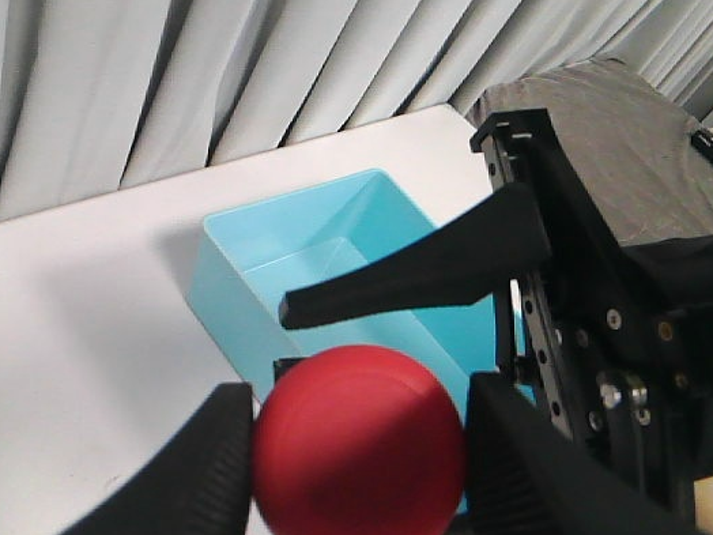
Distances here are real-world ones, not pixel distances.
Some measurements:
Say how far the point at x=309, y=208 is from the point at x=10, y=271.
That's roughly 26.9 cm.
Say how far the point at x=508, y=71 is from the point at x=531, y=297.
That's roughly 106.0 cm.
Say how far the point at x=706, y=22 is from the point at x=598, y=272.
That's roughly 181.5 cm.
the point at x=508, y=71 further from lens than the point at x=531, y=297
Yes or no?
Yes
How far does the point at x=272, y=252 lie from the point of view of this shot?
Roughly 68.9 cm.
